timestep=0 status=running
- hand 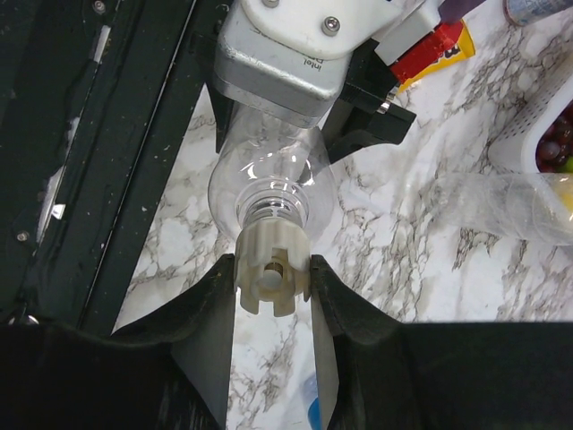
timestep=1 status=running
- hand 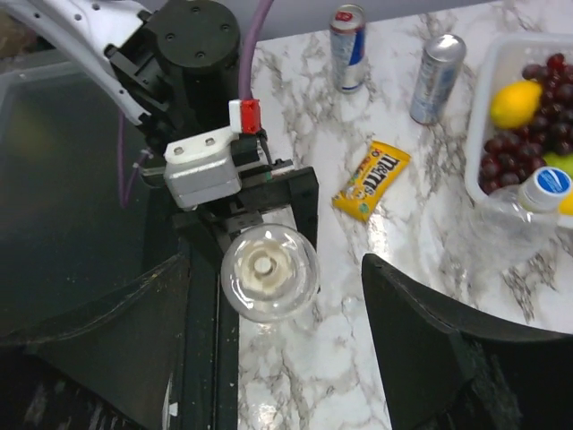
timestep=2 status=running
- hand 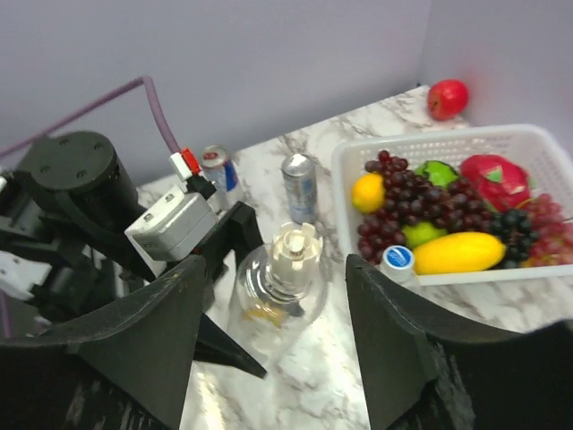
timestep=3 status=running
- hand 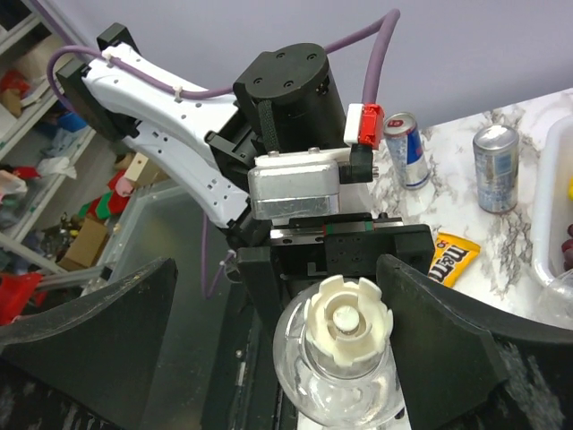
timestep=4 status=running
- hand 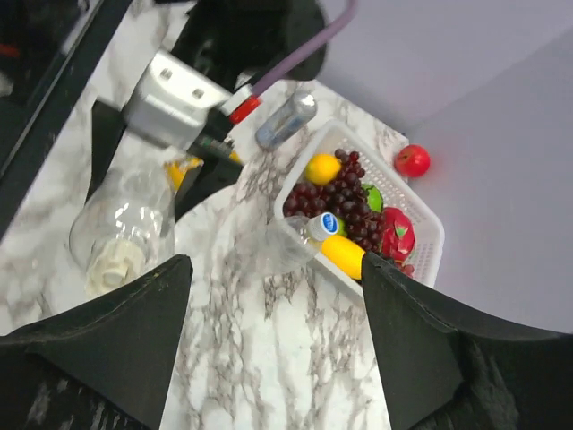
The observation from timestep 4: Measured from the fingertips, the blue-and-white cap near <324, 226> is 285mm away.
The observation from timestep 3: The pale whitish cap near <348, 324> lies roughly 44mm from the fingertips.
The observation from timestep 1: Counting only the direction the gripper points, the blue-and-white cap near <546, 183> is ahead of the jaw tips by 123mm.
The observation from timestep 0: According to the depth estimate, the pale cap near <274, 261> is 139mm from the camera.
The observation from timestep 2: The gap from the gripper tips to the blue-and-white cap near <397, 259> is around 235mm.
